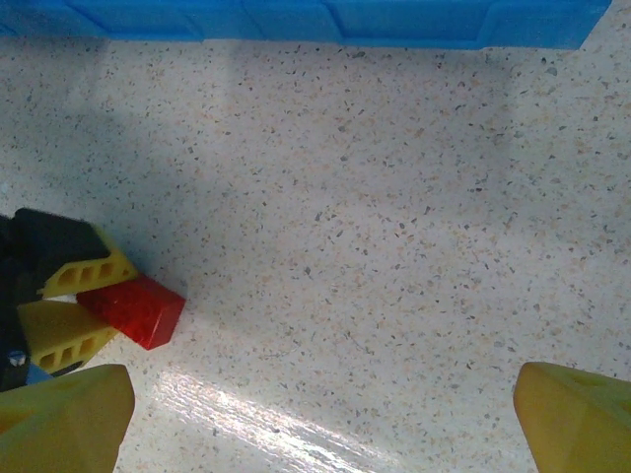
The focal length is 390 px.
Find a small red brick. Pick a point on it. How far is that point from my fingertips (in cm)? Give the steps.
Where the fingertips would meet: pixel (322, 383), depth: about 9.3 cm
Small red brick: pixel (139, 305), depth: about 23.0 cm
Forward = object depth - fingertip depth = 23.0 - 9.3 = 13.7 cm
Right of the fingertips: about -10.8 cm
Down from the fingertips: about 0.5 cm
Distance = sqrt(forward^2 + right^2 + down^2) = sqrt(13.7^2 + (-10.8)^2 + 0.5^2) = 17.5 cm
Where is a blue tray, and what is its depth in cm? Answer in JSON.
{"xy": [401, 24], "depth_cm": 17.8}
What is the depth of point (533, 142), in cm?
19.4
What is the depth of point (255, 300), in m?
0.232
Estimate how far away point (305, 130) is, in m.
0.229
